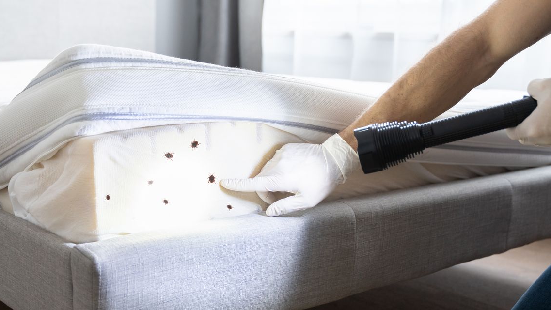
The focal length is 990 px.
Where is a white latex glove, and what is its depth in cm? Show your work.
Location: (300, 174)
Opposite edges: (226, 188), (358, 155)
Apparent size = √((358 - 226)² + (188 - 155)²) = 136 px
Actual size ≈ 22.3 cm
Distance = focal length × actual size / apparent size = 990 × 22.3 / 136 = 162.3 cm
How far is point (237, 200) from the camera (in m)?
1.65
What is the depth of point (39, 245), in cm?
153.1
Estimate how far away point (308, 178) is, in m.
1.60
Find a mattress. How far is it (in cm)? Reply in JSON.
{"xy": [124, 134], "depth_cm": 154.8}
